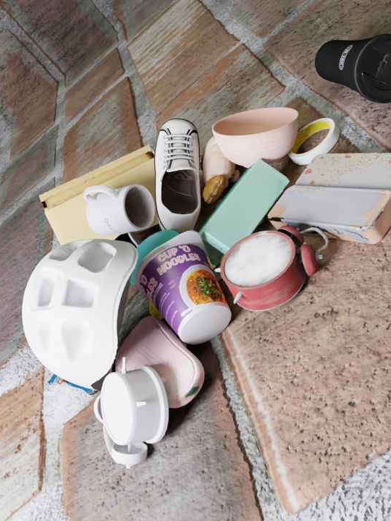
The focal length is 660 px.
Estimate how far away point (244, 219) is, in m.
1.040
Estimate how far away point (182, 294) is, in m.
0.920
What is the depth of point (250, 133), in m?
1.111
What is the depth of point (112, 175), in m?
1.264
